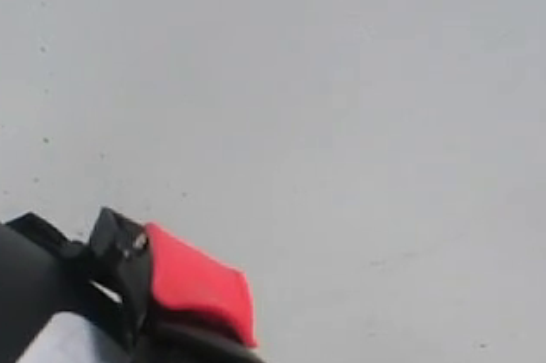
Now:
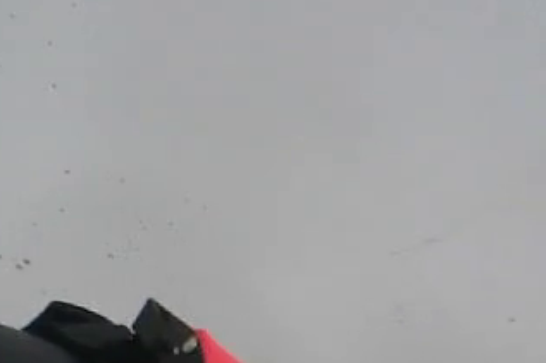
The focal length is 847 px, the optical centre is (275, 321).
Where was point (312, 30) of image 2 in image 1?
[265, 30]
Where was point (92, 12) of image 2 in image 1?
out of view
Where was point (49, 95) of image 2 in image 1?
out of view
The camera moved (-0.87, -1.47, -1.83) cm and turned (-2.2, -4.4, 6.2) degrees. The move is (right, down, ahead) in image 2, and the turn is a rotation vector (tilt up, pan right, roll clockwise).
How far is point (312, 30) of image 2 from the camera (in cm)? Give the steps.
Same point in image 1: (265, 30)
Lens distortion: small
Corrected for the turn = (265, 30) rotated by (2.2, 4.4, -6.2) degrees = (297, -8)
Parallax in y = -8 − 30 = -38 px
Pixels from centre = -8 − 321 = -329 px
Depth = (focal length × move down − pixels from centre × move ahead) / parallax = (847 × (-1.47) − (-329) × (-1.83)) / (-38) = (-1245.09 − 602.07) / (-38) = -1847.16 / (-38) = 48.6 cm
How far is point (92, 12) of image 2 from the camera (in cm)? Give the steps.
Same point in image 1: out of view, so can't triangulate
Depth by eye ≈ 50.4 cm
